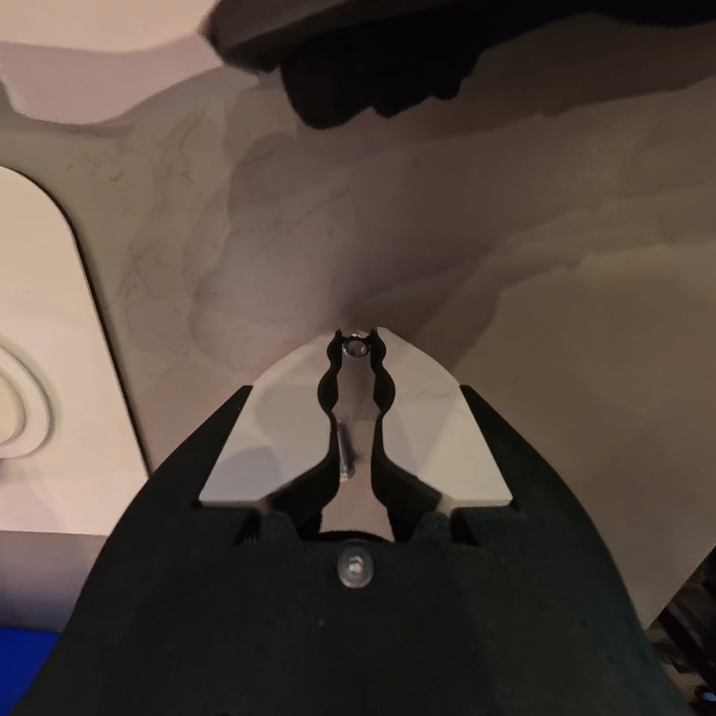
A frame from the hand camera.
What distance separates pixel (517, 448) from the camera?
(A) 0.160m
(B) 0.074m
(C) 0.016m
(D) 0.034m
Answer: B
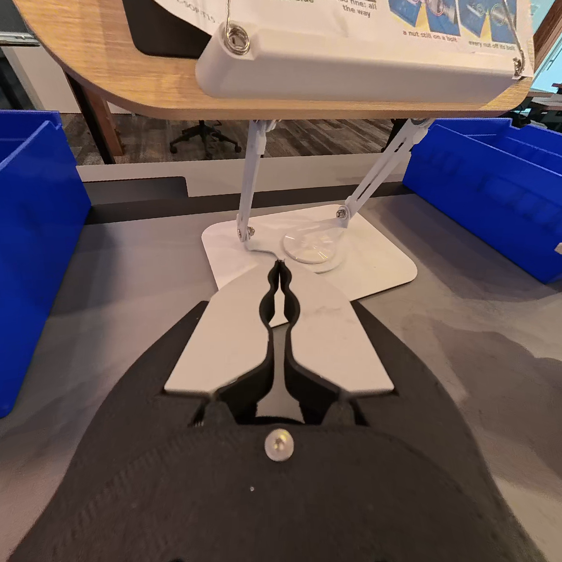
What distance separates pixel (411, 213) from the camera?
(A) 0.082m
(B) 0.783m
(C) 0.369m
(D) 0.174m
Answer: C
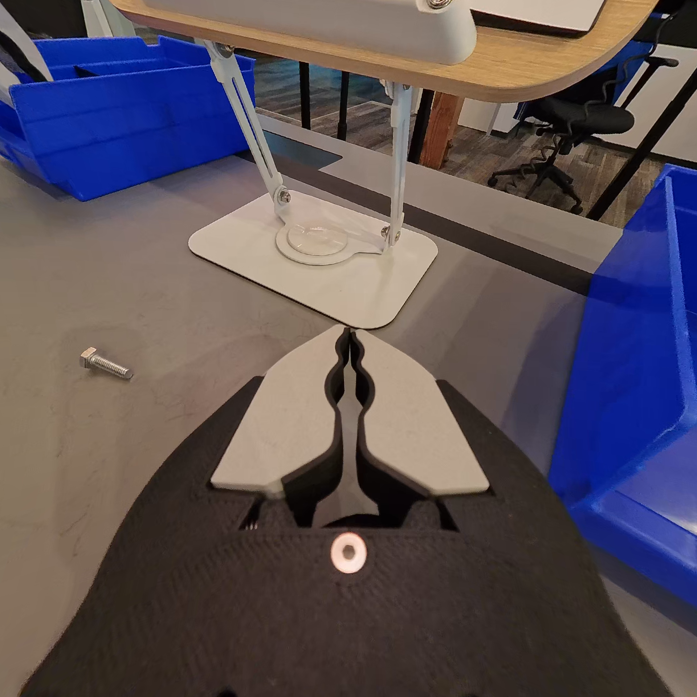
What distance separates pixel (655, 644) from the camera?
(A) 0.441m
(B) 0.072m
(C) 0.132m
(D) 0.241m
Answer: C
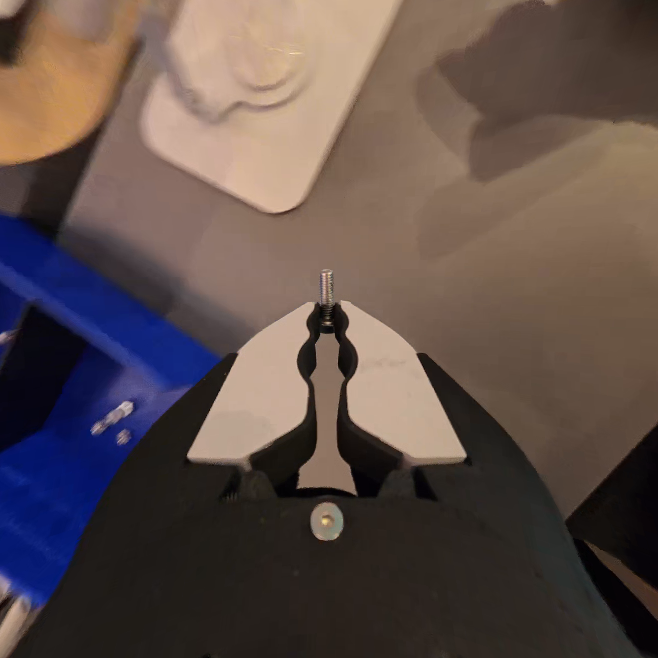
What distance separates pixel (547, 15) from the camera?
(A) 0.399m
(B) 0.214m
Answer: B
